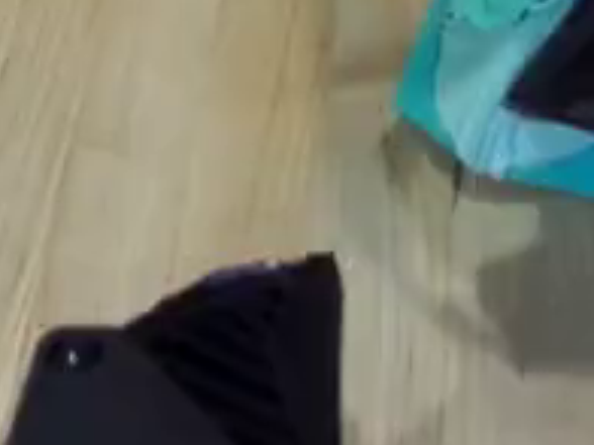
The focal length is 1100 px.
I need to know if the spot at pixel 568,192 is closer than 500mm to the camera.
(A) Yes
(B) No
A

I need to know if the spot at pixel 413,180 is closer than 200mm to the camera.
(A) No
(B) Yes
A

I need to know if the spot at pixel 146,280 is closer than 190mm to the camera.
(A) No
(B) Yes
A

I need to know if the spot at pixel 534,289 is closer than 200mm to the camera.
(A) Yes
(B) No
B

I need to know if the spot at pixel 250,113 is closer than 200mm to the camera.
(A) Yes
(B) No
B

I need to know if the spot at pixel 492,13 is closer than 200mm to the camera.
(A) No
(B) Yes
A

